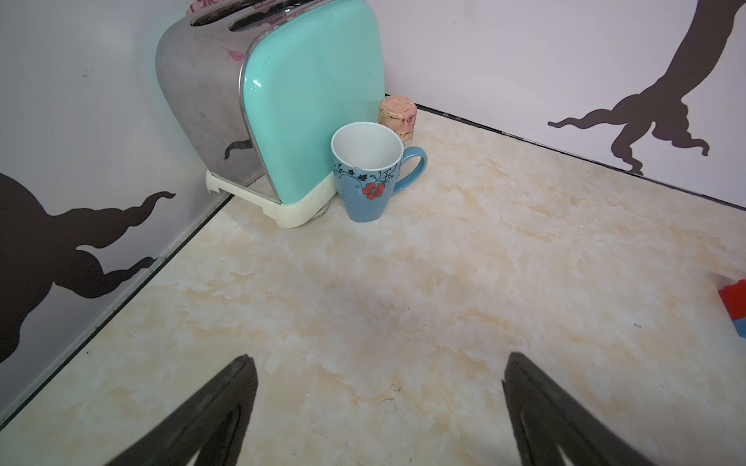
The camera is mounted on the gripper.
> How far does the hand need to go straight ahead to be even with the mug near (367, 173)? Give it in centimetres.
20.5
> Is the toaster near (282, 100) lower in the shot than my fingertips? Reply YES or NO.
NO
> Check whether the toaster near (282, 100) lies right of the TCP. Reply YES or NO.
NO
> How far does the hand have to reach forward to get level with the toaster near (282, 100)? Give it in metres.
0.211
